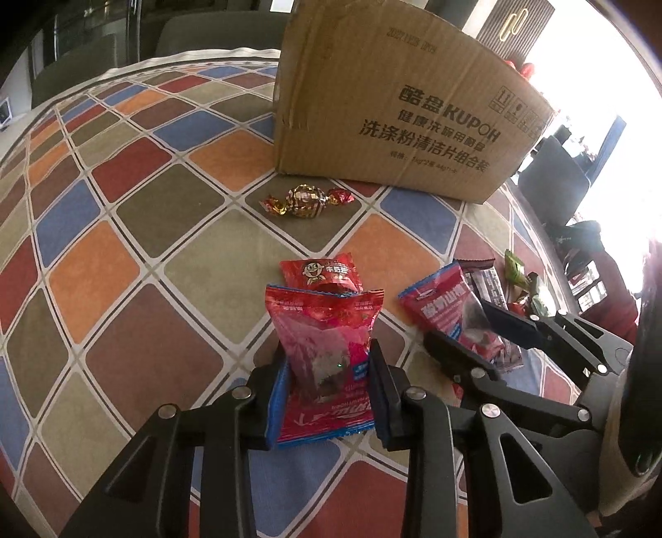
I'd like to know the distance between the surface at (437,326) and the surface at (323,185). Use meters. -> 0.133m.
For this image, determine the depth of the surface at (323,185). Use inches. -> 7.5in.
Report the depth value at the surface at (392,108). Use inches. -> 5.2in.
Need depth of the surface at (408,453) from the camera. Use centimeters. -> 11.6cm.
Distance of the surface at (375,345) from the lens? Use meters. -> 0.108m.
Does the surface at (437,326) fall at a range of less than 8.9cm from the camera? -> No.
